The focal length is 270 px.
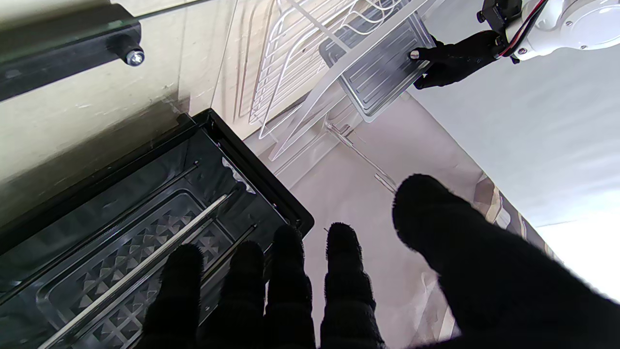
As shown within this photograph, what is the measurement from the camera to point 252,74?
1.173 feet

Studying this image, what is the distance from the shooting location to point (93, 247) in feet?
1.045

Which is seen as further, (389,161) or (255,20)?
(389,161)

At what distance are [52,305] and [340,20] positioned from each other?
1.699 feet

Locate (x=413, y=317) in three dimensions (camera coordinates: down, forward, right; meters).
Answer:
(0.337, 0.615, 0.269)

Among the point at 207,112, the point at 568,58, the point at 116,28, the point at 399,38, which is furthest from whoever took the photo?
the point at 568,58

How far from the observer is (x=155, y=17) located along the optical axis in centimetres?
17.3

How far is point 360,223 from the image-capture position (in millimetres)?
679

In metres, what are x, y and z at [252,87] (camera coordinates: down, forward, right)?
(-0.126, 0.392, -0.069)

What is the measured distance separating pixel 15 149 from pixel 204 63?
0.514 ft

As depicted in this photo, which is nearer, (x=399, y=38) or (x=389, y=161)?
(x=399, y=38)

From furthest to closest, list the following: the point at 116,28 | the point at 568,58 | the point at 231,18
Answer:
the point at 568,58 → the point at 231,18 → the point at 116,28

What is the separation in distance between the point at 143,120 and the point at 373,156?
0.644 meters

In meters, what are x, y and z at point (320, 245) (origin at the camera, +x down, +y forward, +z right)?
(0.170, 0.625, 0.051)

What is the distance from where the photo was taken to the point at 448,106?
36.38 inches

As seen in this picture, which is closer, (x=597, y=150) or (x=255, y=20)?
(x=255, y=20)

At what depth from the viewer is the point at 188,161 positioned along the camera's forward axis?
0.353 meters

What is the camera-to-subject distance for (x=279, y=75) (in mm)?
426

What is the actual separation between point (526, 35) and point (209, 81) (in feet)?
1.461

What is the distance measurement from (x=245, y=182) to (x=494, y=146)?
0.998 m

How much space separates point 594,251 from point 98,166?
164.6 cm

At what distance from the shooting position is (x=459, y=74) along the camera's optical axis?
0.478 m

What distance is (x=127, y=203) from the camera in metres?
0.328
